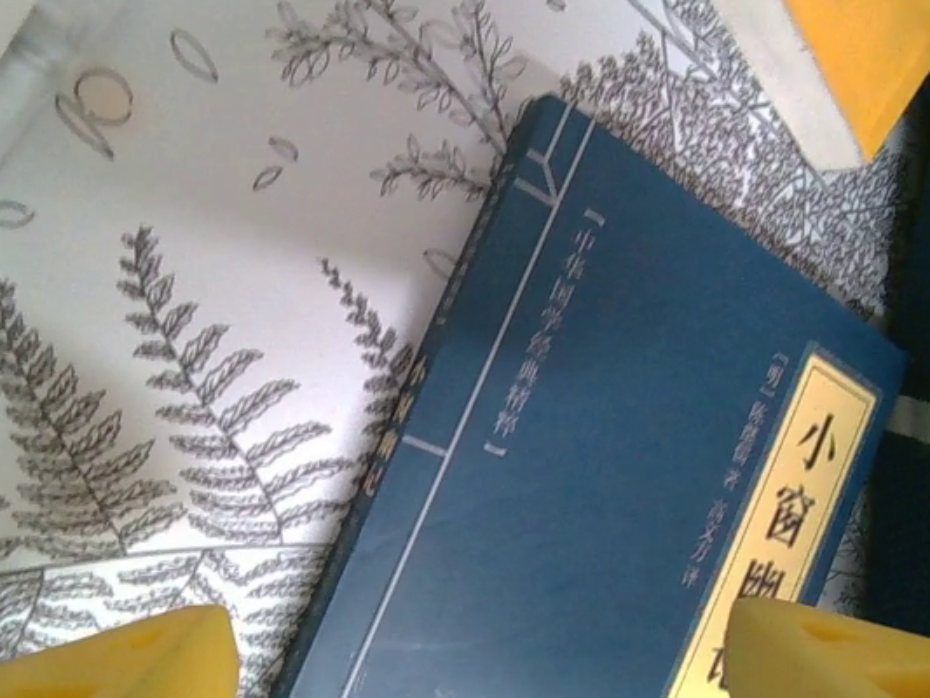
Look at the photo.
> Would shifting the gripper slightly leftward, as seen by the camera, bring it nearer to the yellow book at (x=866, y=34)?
No
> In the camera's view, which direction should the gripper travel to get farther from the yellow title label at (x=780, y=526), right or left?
Left
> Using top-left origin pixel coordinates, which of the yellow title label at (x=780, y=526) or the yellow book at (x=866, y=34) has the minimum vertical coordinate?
The yellow book
